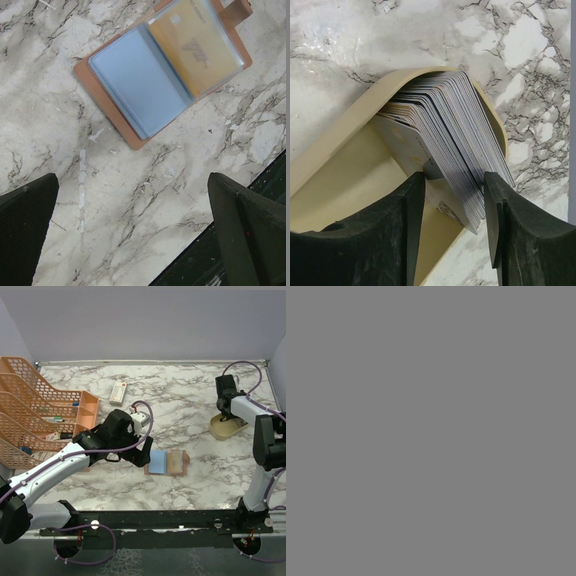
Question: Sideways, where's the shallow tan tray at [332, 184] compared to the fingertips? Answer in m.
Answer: 0.075 meters to the left

